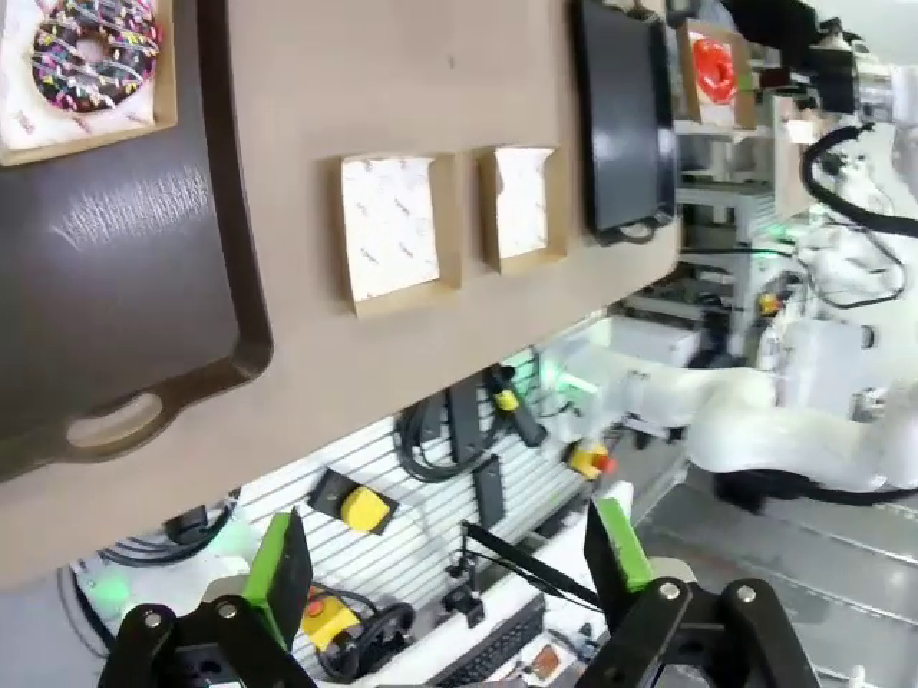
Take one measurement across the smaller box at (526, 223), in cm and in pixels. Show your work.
Real span: about 14.8 cm
Edges: (521, 146), (529, 269)
Apparent span = sqrt((529 - 521)^2 + (269 - 146)^2) = 123 px
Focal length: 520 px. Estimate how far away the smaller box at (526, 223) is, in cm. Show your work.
Distance = focal length * real span / apparent span = 520 * 14.8 / 123 = 62.6 cm
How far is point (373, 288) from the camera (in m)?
0.493
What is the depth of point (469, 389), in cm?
82.5
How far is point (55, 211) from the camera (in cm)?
27.6
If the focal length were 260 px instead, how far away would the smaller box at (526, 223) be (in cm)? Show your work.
Distance = focal length * real span / apparent span = 260 * 14.8 / 123 = 31.3 cm
